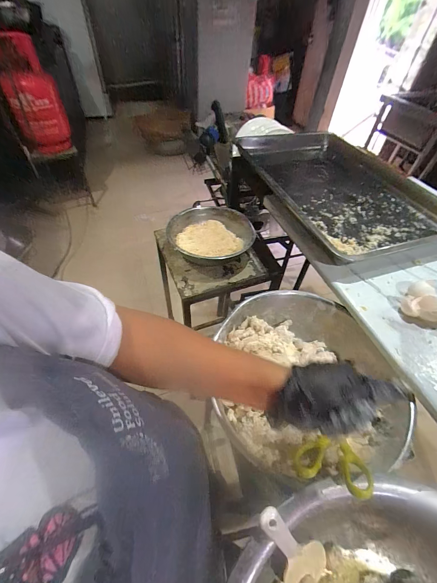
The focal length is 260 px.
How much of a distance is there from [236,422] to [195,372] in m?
0.160

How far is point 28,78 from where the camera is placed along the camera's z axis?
1515 mm

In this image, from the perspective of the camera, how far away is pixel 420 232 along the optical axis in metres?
0.618

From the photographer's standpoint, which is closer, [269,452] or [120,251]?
[269,452]

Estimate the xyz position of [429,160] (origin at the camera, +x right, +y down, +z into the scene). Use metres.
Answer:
(1.731, -1.076, 2.114)

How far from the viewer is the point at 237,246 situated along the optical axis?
0.754 metres

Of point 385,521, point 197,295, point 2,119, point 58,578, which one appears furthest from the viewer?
point 2,119

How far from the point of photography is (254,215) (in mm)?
1340

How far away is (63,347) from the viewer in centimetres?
22.5

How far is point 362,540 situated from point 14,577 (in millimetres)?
433

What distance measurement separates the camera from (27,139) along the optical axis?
5.742 feet

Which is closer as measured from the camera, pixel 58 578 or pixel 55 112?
pixel 58 578

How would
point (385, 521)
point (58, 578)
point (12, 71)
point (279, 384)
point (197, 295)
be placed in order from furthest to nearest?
point (12, 71) > point (197, 295) > point (385, 521) > point (279, 384) > point (58, 578)

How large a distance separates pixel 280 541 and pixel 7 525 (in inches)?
10.74

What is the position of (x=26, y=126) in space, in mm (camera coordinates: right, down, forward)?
(-1247, -1073, 1679)

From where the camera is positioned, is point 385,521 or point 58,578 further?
point 385,521

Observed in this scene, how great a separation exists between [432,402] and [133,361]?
424mm

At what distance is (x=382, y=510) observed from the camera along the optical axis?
1.115 ft

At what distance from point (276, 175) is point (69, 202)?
1.872m

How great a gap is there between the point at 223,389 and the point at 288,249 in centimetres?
110.7

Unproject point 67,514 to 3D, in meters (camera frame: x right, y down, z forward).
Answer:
(-0.088, 0.130, 0.151)

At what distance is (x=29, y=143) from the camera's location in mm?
1766

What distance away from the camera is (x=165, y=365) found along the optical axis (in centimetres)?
29.8
